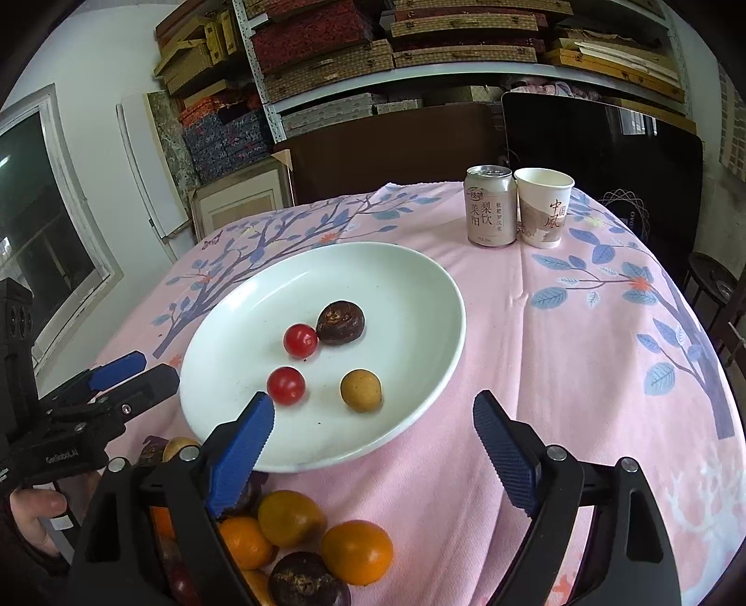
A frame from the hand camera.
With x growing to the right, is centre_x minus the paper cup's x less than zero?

yes

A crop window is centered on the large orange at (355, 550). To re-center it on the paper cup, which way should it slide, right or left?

right

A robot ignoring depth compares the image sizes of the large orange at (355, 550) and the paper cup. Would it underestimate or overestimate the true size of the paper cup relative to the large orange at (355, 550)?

underestimate

